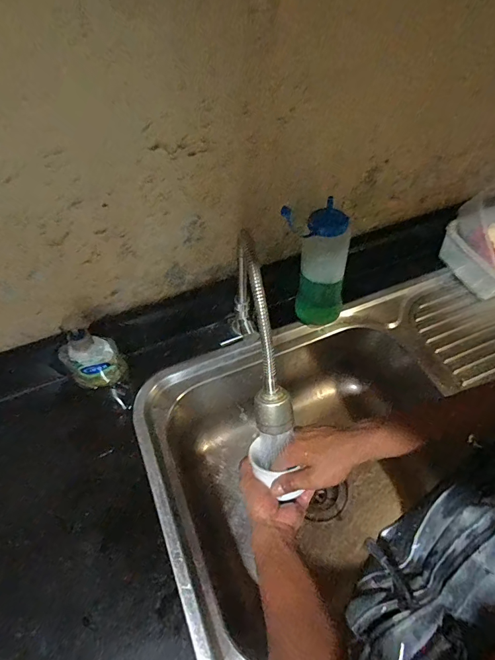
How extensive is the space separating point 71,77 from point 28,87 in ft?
0.136

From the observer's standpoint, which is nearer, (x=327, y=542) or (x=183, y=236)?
(x=183, y=236)

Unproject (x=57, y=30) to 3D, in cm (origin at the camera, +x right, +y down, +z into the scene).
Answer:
(-17.2, -27.1, 34.7)

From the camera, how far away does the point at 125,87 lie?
395mm

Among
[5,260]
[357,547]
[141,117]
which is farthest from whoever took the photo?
[357,547]

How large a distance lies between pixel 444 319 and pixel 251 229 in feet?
1.329

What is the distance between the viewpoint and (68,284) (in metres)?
0.555

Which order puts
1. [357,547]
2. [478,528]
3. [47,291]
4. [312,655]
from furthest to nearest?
[357,547]
[47,291]
[312,655]
[478,528]

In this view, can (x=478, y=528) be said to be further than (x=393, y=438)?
No

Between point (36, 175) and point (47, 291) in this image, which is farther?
point (47, 291)

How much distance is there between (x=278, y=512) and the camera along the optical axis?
1.653ft

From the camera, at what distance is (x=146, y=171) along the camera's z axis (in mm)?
472

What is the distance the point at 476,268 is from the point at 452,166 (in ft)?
0.635

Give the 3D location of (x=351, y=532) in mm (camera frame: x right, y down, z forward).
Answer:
(188, 364, 689)

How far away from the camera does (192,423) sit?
0.753 meters

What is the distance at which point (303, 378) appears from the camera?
0.874 meters

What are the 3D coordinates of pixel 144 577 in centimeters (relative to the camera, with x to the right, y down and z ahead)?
(-13.2, 31.8, 49.1)

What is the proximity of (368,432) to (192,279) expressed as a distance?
1.198ft

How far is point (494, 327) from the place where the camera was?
711 millimetres

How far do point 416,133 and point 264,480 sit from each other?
58.0 centimetres

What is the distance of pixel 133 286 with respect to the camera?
605 millimetres

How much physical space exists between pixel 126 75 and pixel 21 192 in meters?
0.174

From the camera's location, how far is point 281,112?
1.610 feet
